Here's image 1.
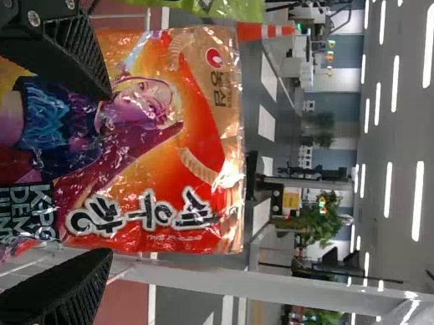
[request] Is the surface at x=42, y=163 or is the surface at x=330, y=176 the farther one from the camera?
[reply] surface at x=330, y=176
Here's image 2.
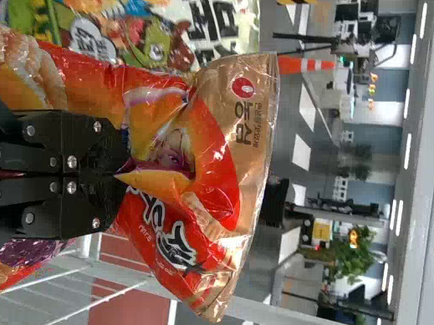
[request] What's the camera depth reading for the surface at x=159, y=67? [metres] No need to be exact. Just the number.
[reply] 0.30
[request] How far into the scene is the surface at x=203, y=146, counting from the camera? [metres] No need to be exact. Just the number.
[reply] 0.14
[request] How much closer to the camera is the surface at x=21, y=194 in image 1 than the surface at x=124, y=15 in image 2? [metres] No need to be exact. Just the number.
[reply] 0.11
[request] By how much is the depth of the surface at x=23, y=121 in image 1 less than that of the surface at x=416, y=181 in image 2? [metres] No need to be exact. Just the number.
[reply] 0.08
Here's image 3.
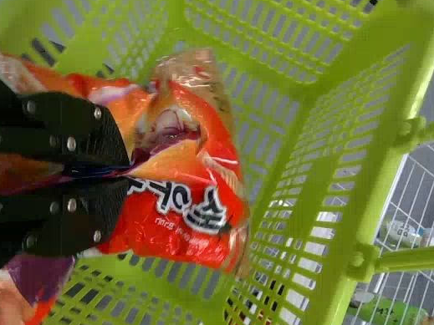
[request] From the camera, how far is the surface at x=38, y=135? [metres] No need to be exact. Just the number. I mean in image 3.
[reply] 0.12
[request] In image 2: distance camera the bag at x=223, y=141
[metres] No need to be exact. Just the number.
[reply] 0.14
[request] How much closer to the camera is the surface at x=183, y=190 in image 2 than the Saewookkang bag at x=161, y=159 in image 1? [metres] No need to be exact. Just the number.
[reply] 0.07
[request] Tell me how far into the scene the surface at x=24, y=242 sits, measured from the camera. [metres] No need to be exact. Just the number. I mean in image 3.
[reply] 0.11
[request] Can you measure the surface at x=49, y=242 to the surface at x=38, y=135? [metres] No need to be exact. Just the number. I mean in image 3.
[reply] 0.04
